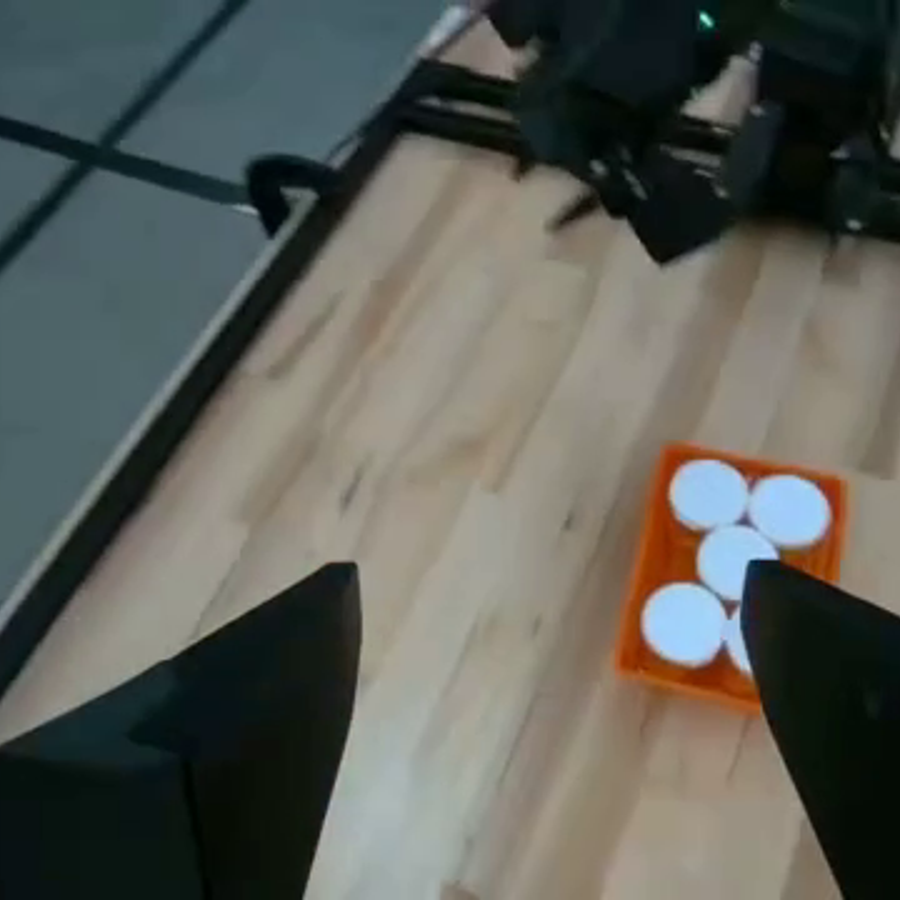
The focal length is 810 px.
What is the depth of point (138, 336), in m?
1.77
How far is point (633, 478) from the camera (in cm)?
56.9
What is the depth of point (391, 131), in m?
0.76
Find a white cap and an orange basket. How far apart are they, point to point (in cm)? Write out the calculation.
White cap: pixel (706, 486), depth: about 48.4 cm
Orange basket: pixel (716, 683), depth: about 45.2 cm
Difference in the image plane: about 11.0 cm
Depth difference = 48.4 - 45.2 = 3.2 cm
Distance = sqrt(difference in the image plane^2 + depth difference^2) = sqrt(11.0^2 + 3.2^2) = 11.5 cm
